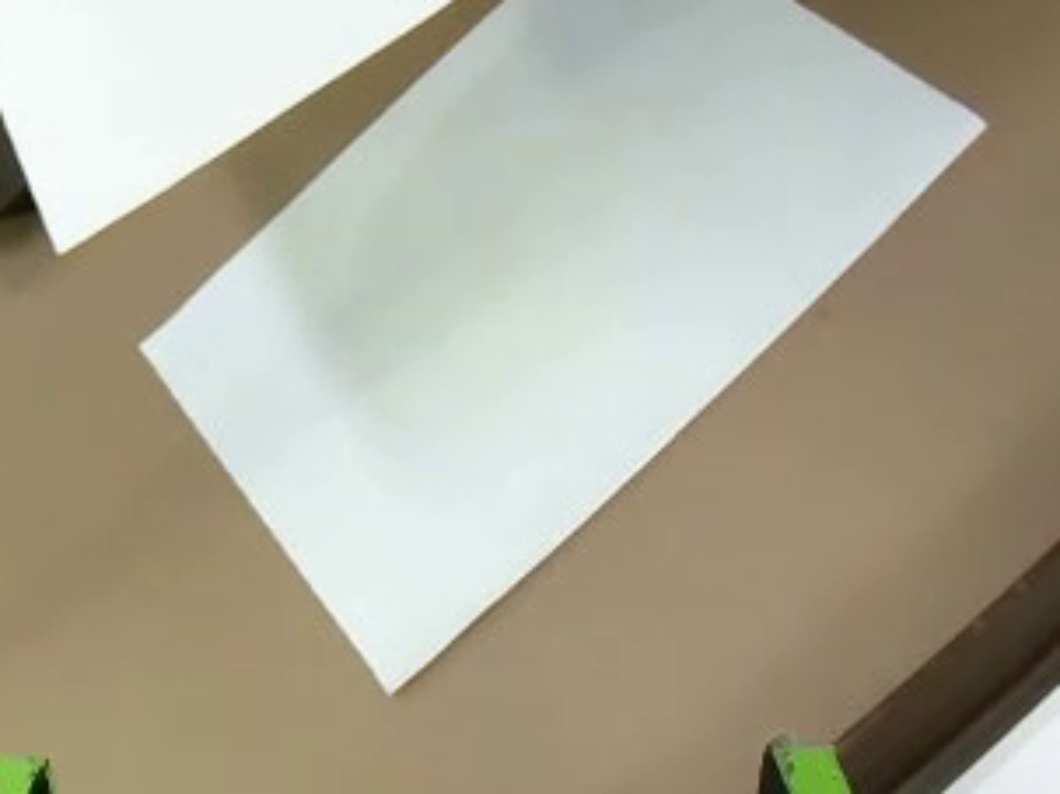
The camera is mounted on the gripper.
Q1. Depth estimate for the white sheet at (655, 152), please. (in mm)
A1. 474

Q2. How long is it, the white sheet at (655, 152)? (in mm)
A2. 293

